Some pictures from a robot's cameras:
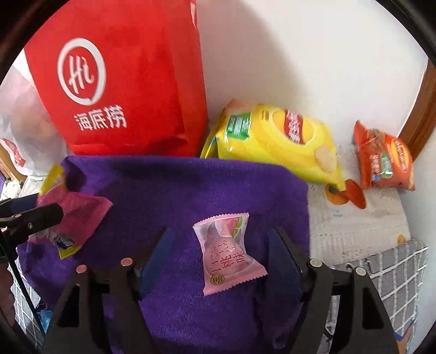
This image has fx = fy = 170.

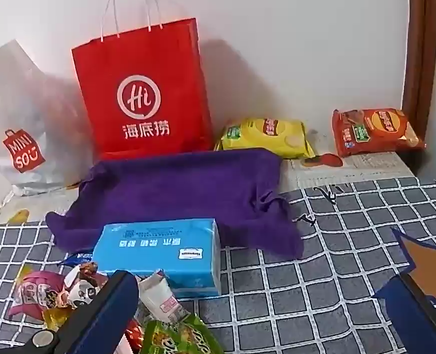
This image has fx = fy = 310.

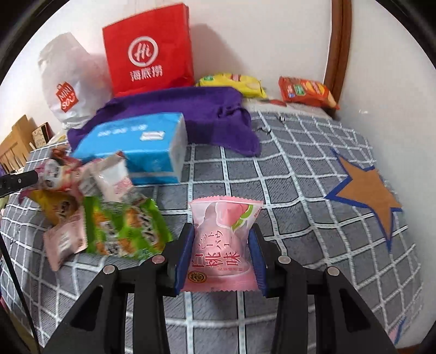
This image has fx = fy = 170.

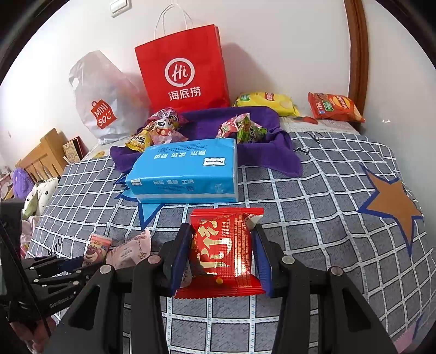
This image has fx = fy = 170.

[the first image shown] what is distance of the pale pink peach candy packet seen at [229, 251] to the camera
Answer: 13 cm
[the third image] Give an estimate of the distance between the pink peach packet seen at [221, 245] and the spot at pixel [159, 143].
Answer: 12 cm
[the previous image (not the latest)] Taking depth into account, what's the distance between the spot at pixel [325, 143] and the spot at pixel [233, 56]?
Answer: 38 cm
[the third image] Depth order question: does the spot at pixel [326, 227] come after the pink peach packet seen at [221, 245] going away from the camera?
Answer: yep
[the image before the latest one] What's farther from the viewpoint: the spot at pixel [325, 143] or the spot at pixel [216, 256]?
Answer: the spot at pixel [325, 143]
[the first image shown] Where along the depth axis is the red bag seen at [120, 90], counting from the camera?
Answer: 12 cm
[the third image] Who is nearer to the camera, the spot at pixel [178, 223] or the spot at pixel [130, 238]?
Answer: the spot at pixel [130, 238]
